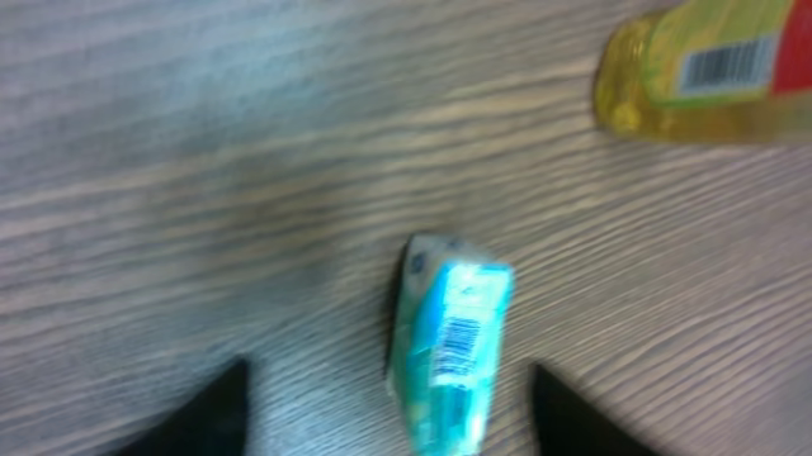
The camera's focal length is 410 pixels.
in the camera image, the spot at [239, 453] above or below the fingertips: Below.
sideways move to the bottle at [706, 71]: Right 11.2 centimeters.
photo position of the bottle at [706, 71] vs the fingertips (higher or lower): Higher.
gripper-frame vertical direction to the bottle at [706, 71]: Up.
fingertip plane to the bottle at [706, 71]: 8.9 centimeters.
